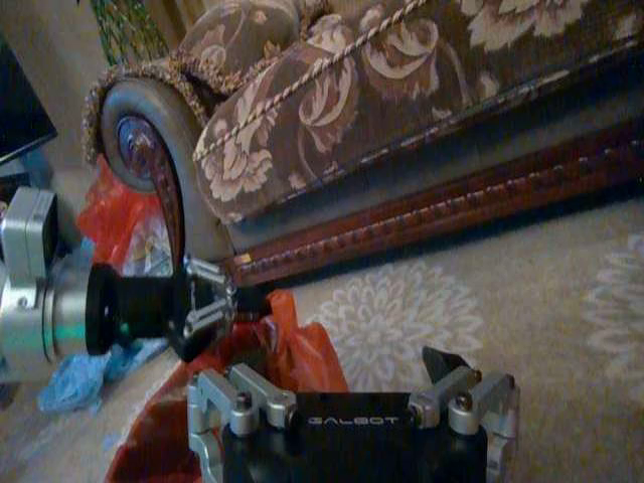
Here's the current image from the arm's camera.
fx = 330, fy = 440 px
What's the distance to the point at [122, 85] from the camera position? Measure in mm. 851
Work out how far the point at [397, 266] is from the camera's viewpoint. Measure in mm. 893
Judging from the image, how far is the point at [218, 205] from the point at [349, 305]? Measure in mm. 383
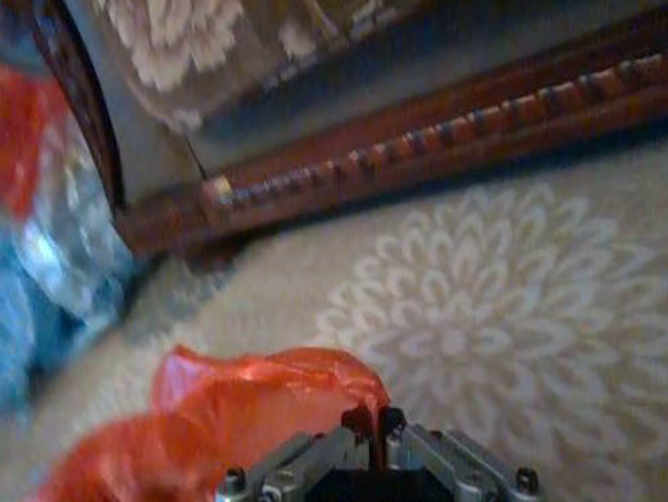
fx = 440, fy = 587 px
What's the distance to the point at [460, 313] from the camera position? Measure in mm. 541
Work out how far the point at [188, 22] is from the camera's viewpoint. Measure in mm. 497
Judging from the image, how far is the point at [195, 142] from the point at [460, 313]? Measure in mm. 462
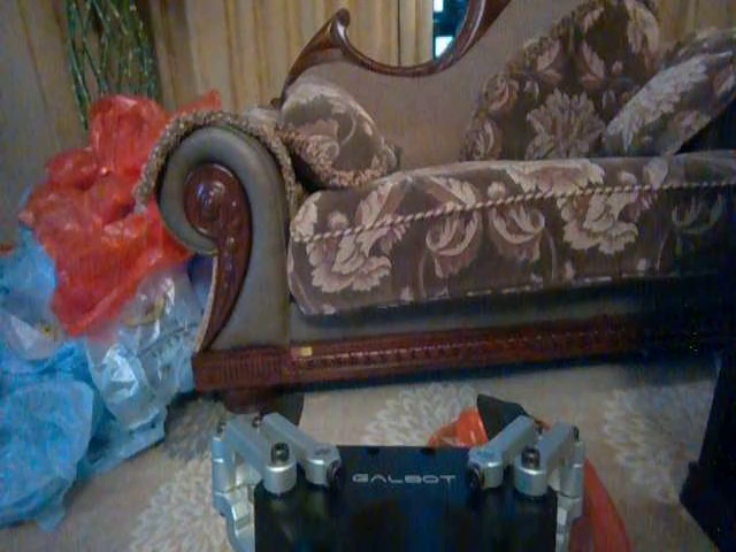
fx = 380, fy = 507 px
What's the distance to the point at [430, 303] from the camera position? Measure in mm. 1007
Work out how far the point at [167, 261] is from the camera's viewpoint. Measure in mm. 1050
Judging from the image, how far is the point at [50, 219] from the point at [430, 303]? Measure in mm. 1174
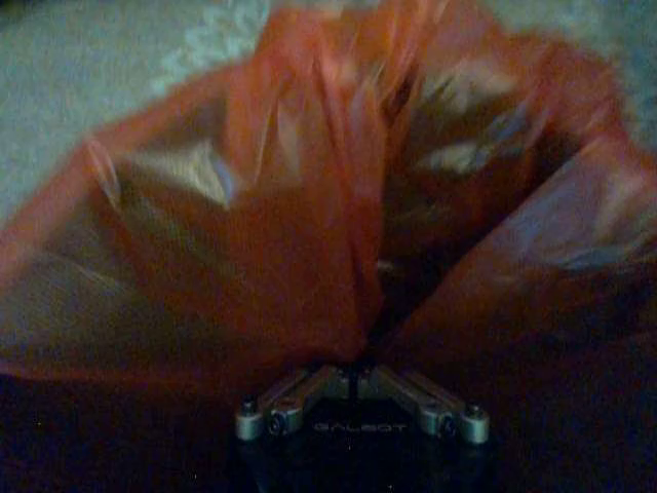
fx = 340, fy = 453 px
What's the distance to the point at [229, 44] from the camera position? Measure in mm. 503
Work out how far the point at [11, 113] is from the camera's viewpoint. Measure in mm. 433
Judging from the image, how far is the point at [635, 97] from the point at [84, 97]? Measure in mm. 791
